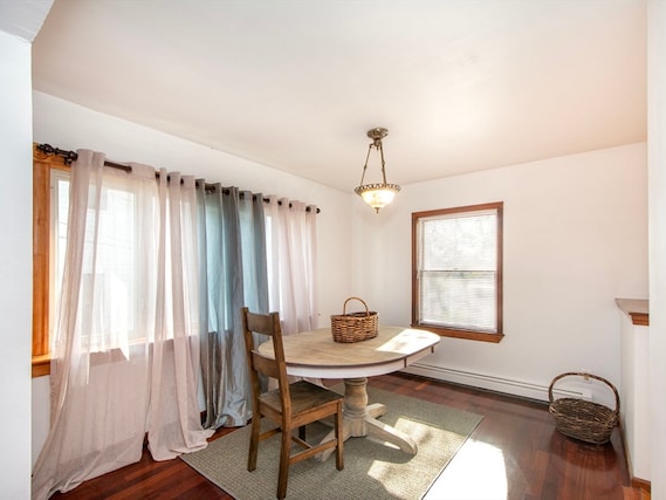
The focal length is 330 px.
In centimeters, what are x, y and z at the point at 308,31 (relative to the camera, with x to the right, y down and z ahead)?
(-11, -98, 148)

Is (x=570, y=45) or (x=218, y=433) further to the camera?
(x=218, y=433)

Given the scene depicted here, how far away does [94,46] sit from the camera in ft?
5.08

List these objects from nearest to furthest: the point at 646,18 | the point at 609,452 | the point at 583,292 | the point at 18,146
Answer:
the point at 18,146 → the point at 646,18 → the point at 609,452 → the point at 583,292

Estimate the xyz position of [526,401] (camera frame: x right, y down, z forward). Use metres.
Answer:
(1.87, 1.47, 3.25)

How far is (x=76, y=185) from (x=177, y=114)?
789 mm

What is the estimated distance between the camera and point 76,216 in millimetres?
1980

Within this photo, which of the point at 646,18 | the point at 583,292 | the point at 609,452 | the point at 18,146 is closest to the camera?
the point at 18,146

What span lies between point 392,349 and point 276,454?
1.09 metres

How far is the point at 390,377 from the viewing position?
392 cm

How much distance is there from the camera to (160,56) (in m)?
1.63

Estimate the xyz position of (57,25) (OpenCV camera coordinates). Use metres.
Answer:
(-1.21, -0.99, 1.41)

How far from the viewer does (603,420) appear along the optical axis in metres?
2.54

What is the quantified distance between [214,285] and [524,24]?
8.45 ft

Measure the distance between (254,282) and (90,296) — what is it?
1268mm

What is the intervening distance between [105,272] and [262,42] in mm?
1727

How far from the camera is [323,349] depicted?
2.29m

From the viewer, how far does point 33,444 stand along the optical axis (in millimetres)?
1872

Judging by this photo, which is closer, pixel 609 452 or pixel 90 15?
pixel 90 15

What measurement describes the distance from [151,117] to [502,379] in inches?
156

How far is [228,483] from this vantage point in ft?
6.45

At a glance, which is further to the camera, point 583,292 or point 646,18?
point 583,292

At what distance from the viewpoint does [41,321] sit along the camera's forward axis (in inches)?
75.2
